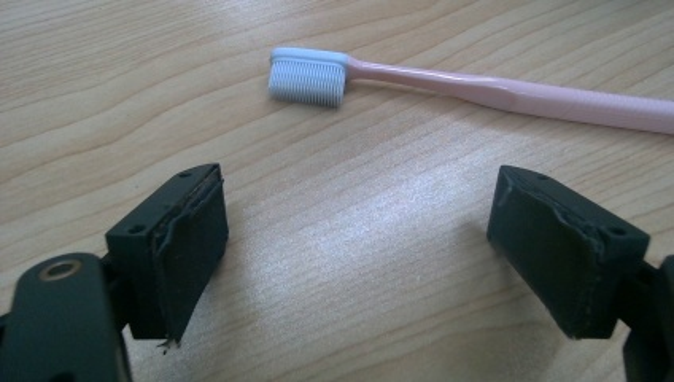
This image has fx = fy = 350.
Input: the spot at <520, 78> further than 0.3 m from cam
Write 1 for yes and 0 for no.
Output: 0
Input: which is nearer, the spot at <588, 29> or the spot at <216, 132>
Reply in plain English.
Output: Between the spot at <588, 29> and the spot at <216, 132>, the lens is nearest to the spot at <216, 132>.
Input: Is it the case that the spot at <437, 97> is closer to the camera than the spot at <62, 220>? Write 1 for yes and 0 for no.
Output: 0
Input: Determine whether the spot at <269, 231> is located at a distance greater than 0.04 m from the camera. Write 1 for yes and 0 for no.
Output: 1
Input: How far away does the spot at <212, 123> sit from the point where this was shot? Measure in metres. Reply in plain English.
Output: The spot at <212, 123> lies at roughly 0.12 m from the camera.
